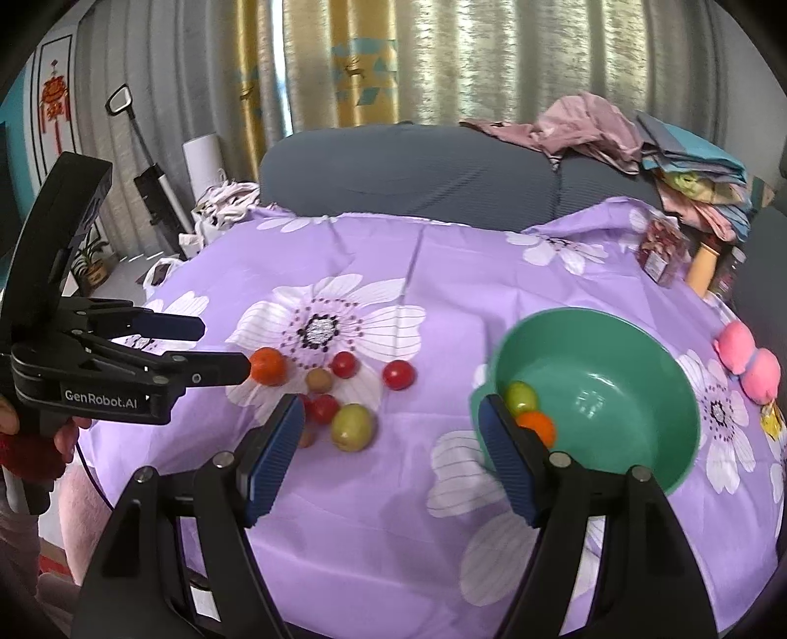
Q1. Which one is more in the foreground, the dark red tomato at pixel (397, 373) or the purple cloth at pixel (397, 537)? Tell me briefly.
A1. Going with the purple cloth.

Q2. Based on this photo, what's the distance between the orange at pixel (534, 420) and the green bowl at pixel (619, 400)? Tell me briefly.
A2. Just about 0.127 metres.

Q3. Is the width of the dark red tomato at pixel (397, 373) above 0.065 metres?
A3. No.

